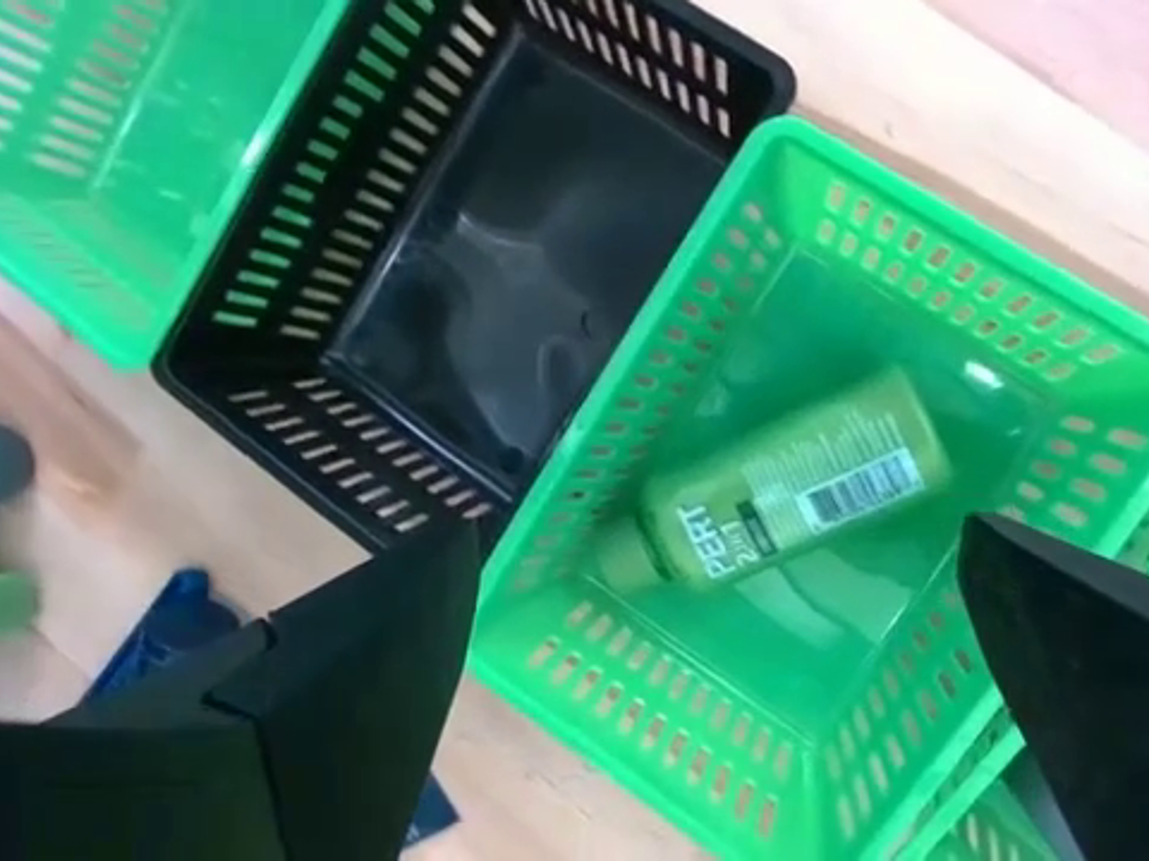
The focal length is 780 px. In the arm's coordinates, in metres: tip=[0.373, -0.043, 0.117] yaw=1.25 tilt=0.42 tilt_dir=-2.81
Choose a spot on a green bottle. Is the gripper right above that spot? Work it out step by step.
Green bottle: at (788, 513)
Spot straight below the gripper: (803, 490)
Offset right in the picture ≈ -0.004 m
Offset up in the picture ≈ -0.006 m
Picture right, in the arm's axes = (cos(yaw), sin(yaw)) = (cos(1.25), sin(1.25)) = (0.315, 0.949)
Picture up, in the arm's axes = (-sin(yaw), cos(yaw)) = (-0.949, 0.315)
Move = offset right × picture right + offset up × picture up = -0.004 × (0.315, 0.949) + (-0.006) × (-0.949, 0.315) = (0.004, -0.006) m
Goal = tip + move = (0.373, -0.043) + (0.004, -0.006) = (0.377, -0.049) m
Length of the move = √(0.004² + (-0.006)²) = 0.007 m
Lined up (within 0.02 m)? 0.007 < 0.02, so yes
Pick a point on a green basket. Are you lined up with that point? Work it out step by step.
Green basket: at (1099, 386)
Spot straight below the gripper: (803, 490)
Offset right in the picture ≈ 0.070 m
Offset up in the picture ≈ 0.026 m
Picture right, in the arm's axes = (cos(yaw), sin(yaw)) = (cos(1.25), sin(1.25)) = (0.315, 0.949)
Picture up, in the arm's axes = (-sin(yaw), cos(yaw)) = (-0.949, 0.315)
Move = offset right × picture right + offset up × picture up = 0.070 × (0.315, 0.949) + 0.026 × (-0.949, 0.315) = (-0.003, 0.075) m
Goal = tip + move = (0.373, -0.043) + (-0.003, 0.075) = (0.370, 0.032) m
Length of the move = √((-0.003)² + 0.075²) = 0.075 m
Lined up (within 0.02 m)? 0.075 ≥ 0.02, so no
